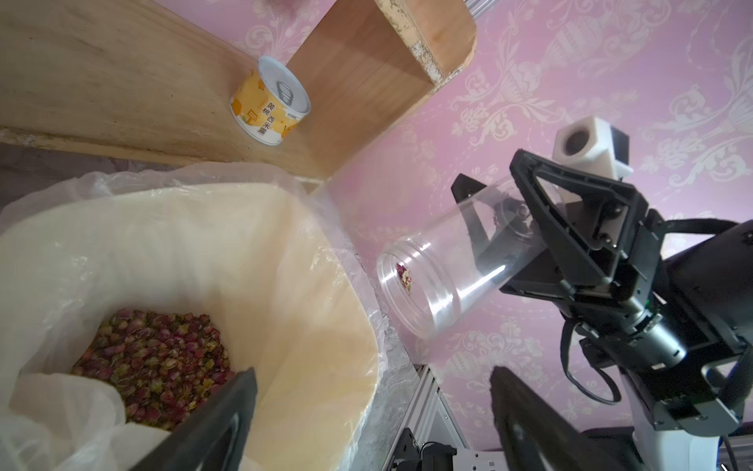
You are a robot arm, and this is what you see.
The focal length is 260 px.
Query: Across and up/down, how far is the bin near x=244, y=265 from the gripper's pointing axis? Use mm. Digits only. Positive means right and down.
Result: [-147, 80]
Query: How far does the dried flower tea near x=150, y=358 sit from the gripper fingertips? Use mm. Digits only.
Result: 330
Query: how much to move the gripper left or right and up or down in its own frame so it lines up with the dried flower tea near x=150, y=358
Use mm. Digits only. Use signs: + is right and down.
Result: [-249, 163]
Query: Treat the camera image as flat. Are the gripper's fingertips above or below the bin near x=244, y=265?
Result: below
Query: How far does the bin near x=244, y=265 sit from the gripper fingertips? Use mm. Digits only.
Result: 253
